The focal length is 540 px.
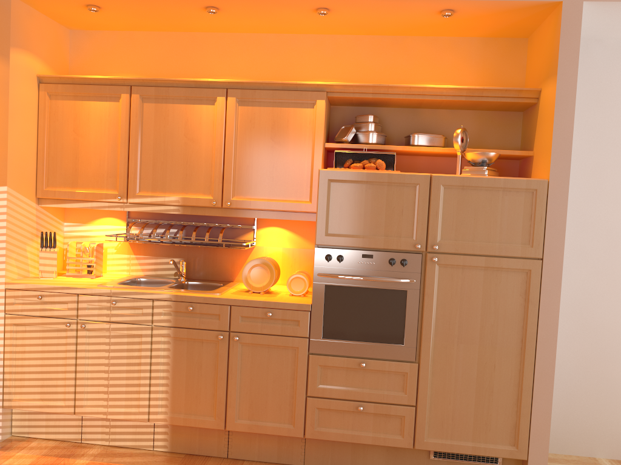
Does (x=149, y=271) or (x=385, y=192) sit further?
(x=149, y=271)

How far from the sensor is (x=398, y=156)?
11.3 feet

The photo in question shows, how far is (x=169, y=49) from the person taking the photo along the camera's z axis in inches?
141

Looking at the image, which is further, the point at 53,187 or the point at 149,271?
the point at 149,271

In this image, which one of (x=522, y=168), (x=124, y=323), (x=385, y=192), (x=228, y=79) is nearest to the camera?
(x=385, y=192)

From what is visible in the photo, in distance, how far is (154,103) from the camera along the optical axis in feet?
10.7

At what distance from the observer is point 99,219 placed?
3687mm

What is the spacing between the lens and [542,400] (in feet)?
9.29

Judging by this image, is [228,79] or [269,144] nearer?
[269,144]

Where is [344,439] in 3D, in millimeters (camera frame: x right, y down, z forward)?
(185, 1139, 2957)

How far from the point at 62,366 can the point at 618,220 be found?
3.46m

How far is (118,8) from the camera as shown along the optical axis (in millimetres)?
3170

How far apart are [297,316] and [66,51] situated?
2400mm

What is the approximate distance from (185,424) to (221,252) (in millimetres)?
1104

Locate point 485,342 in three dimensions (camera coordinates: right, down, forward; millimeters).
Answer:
(930, 588, 2859)

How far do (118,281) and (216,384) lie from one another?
91cm

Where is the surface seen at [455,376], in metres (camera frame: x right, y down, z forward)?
(0.78, 0.78, 2.89)

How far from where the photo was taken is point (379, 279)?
9.37 ft

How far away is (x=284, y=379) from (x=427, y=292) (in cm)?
93

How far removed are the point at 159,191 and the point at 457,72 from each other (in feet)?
6.55

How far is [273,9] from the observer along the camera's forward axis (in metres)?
3.06

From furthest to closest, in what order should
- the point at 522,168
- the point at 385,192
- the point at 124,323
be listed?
the point at 522,168
the point at 124,323
the point at 385,192

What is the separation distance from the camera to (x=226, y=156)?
323cm
